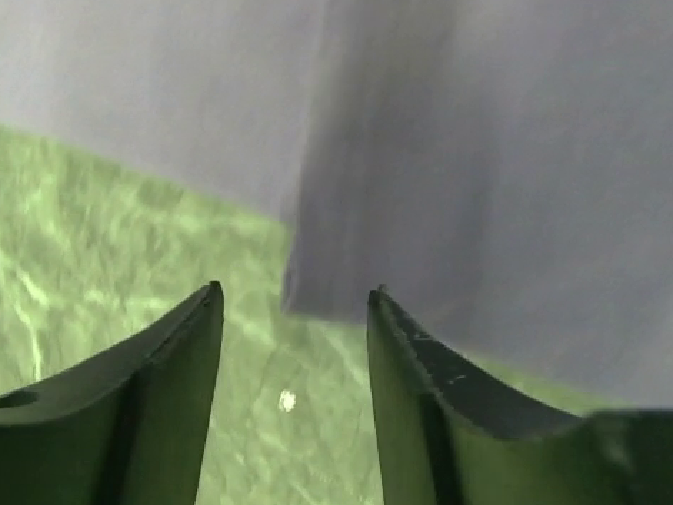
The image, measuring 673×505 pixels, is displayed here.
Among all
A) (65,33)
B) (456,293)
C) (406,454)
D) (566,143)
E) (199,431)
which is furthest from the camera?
(65,33)

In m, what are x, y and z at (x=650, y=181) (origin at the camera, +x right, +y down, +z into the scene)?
(0.081, -0.018, 0.145)

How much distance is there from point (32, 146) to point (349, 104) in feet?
0.432

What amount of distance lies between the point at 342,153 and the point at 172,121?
6.2 centimetres

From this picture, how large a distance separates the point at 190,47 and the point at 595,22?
0.119 metres

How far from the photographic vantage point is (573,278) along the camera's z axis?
158 millimetres

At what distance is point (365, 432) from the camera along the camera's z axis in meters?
0.194

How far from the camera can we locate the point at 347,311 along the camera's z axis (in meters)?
0.184

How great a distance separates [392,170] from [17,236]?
16.2 centimetres

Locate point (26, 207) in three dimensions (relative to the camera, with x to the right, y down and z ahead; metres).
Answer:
(-0.127, -0.018, 0.222)

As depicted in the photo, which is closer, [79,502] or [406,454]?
[79,502]

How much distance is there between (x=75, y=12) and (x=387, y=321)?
16.0 cm

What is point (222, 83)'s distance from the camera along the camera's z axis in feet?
0.585

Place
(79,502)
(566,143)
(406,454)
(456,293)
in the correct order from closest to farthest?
(79,502) → (406,454) → (566,143) → (456,293)

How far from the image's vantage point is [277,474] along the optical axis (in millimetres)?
213

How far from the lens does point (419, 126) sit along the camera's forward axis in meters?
0.161

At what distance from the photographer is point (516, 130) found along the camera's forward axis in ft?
0.501

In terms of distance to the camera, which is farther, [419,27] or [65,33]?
[65,33]

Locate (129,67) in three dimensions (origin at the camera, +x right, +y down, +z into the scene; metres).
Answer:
(-0.072, -0.064, 0.188)

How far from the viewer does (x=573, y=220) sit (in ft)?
0.504

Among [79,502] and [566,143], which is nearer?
[79,502]

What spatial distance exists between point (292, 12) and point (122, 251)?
0.109 metres

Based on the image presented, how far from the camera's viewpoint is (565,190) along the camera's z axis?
152 millimetres
